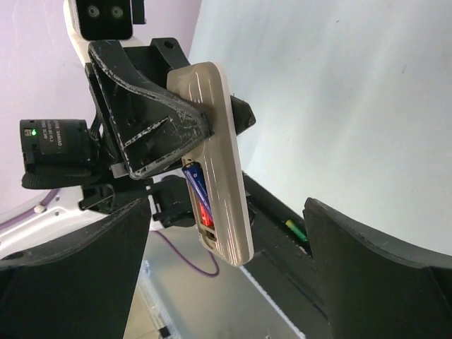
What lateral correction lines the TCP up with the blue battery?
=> left: 2cm
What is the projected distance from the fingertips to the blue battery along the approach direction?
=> 3cm
